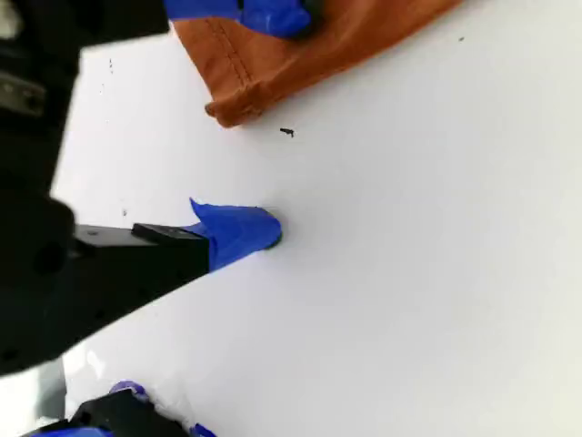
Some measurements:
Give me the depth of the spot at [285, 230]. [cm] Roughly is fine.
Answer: 20 cm.
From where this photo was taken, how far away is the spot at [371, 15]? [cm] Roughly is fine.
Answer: 17 cm.
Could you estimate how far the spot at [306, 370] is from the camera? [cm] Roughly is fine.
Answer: 20 cm.
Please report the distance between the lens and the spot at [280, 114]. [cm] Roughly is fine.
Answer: 20 cm.
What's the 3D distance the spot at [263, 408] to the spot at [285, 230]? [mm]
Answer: 91 mm.
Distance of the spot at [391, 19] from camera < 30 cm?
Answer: Yep.
